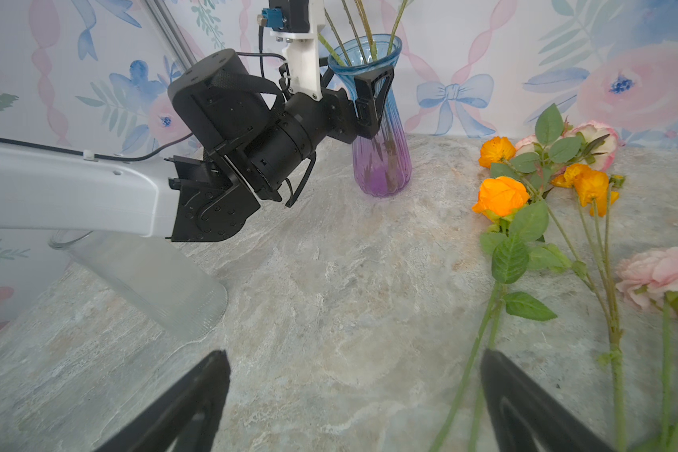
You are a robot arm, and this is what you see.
Distance from the jaw tips to the vase at 379,154 along the approach axis in centimetres? Number only. 36.9
How far do the fingertips need to slide left or right to match up with the vase at 379,154 in centimetres? Number only. Count right as positive. 4.5
